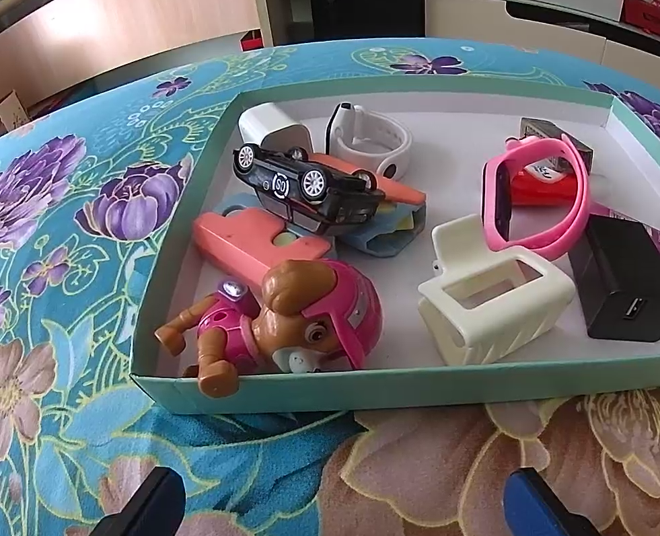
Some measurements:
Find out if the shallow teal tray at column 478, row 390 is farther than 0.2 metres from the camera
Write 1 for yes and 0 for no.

0

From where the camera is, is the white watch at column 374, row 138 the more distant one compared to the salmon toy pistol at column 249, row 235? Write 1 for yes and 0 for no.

1

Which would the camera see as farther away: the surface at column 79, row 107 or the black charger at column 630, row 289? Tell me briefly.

The surface at column 79, row 107 is more distant.

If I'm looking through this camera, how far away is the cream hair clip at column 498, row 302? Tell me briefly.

The depth is 0.129 metres.

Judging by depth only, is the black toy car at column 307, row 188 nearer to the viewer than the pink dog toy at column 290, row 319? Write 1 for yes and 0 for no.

0

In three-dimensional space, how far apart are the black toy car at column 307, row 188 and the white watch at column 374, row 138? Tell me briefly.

About 0.117 metres.

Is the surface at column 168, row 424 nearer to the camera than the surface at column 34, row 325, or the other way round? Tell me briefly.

Pretty sure it's the surface at column 168, row 424.

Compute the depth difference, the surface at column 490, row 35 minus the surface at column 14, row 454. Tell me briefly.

Close to 0.992 metres.

